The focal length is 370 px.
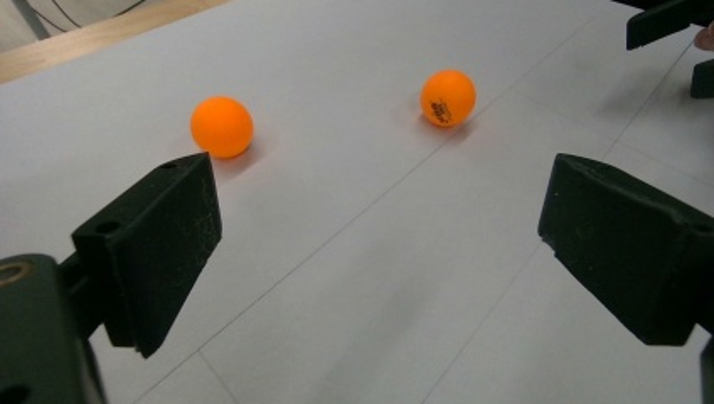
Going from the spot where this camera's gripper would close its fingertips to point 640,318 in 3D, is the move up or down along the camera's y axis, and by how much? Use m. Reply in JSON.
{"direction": "down", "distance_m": 0.027}

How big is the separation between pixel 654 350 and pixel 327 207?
18.8 centimetres

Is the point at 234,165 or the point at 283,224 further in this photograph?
the point at 234,165

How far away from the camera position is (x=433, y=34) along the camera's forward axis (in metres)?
0.371

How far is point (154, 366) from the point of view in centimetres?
16.8

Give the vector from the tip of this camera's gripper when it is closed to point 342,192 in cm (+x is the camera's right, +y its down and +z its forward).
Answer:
(-1.4, -0.2, 13.0)

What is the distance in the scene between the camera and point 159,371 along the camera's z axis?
0.547ft

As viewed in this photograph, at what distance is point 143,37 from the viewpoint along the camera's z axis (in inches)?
13.79

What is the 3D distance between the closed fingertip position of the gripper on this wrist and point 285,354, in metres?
0.109

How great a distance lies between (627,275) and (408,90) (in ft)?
0.861

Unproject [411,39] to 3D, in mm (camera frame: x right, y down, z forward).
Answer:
(55, -162, 362)

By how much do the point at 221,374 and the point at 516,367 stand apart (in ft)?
0.455

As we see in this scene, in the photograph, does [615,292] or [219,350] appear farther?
[219,350]

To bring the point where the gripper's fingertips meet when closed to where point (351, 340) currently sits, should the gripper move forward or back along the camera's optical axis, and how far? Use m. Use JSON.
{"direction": "forward", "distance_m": 0.071}

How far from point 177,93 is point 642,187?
31.5 centimetres

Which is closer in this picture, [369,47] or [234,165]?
[234,165]

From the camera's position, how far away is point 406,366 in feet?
0.567

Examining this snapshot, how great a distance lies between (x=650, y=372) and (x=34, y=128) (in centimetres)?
41.3

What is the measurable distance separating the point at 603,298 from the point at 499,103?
258 mm

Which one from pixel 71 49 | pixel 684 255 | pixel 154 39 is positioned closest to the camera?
pixel 684 255

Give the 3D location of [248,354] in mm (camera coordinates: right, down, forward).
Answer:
(-52, 72, 173)

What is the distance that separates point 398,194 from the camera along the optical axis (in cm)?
23.9

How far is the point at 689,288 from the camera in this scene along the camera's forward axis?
0.209ft

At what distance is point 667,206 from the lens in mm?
65

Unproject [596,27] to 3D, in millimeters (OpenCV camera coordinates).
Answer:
(261, -190, 394)

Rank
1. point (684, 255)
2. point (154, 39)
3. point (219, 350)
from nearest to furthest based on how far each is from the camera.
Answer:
point (684, 255) → point (219, 350) → point (154, 39)

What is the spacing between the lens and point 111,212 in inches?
2.66
